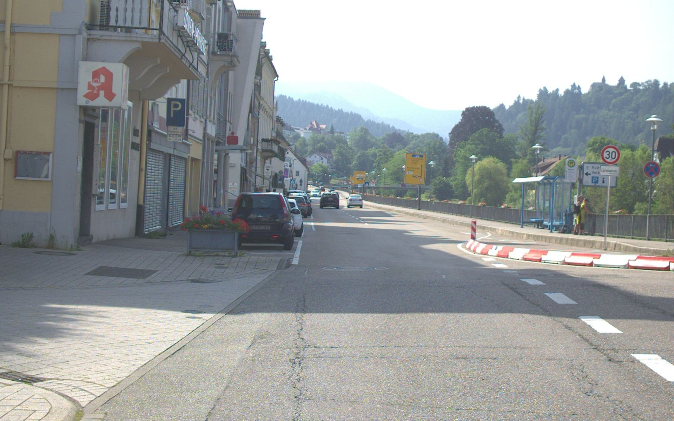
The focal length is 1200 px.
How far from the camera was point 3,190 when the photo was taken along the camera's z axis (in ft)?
73.3

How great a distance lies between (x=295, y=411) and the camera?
26.3 ft

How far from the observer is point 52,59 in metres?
22.2

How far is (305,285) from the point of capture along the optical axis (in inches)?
699

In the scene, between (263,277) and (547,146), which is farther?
(547,146)

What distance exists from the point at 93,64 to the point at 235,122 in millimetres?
43086

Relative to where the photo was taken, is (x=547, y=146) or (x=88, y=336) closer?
(x=88, y=336)

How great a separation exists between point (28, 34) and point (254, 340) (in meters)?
12.6

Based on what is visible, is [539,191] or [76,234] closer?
[76,234]

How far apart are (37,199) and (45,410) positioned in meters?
14.8

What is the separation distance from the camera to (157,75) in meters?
27.4

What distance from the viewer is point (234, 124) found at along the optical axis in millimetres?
63273

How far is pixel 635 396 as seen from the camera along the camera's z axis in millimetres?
8700

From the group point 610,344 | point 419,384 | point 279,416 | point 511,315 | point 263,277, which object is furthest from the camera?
point 263,277

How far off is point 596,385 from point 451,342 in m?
2.49

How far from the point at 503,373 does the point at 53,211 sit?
47.2 ft

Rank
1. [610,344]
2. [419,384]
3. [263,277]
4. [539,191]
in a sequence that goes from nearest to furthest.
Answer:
1. [419,384]
2. [610,344]
3. [263,277]
4. [539,191]

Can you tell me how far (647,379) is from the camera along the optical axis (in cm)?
949

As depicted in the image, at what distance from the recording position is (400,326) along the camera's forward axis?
12668 millimetres

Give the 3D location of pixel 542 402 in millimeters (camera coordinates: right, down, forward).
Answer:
(1446, 1357, 8354)

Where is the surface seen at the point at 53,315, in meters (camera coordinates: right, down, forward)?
(-3.06, 1.18, 13.08)

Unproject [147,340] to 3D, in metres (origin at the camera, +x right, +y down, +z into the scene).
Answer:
(-1.80, 1.28, 11.56)

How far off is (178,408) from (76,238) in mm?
14583
